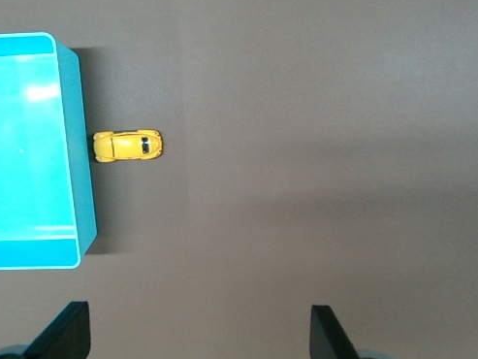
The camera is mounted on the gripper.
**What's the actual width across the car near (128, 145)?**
roughly 4.1 cm

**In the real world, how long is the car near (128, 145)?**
Approximately 10.6 cm.

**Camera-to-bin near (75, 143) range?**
About 54.5 cm.

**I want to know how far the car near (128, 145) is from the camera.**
I'd estimate 56.8 cm.

